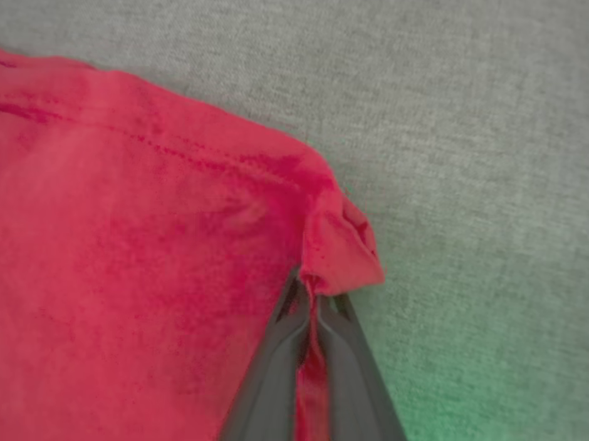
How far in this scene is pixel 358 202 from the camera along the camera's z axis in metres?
0.11

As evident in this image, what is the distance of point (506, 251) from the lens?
10.3cm

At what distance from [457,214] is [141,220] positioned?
10.4cm

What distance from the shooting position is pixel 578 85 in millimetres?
107

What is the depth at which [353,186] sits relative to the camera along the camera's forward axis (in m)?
0.11

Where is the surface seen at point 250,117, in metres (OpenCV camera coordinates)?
(-0.016, -0.038, 0.115)

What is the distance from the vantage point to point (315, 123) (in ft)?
0.37

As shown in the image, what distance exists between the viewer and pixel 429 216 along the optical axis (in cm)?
10.6

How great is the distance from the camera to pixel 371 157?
0.358ft

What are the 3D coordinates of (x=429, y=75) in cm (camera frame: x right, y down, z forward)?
(4.9, -5.3, 11.1)

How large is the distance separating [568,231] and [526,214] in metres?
0.01

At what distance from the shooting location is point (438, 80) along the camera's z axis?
110 mm

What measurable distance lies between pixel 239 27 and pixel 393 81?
63 millimetres

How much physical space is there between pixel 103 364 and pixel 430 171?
0.398 ft

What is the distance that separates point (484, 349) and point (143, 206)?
0.392ft

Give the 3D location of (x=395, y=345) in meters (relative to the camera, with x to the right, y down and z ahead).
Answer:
(0.033, 0.042, 0.103)

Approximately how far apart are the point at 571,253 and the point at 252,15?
0.474 feet

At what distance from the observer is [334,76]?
114 mm

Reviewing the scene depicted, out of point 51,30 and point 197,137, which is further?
point 51,30
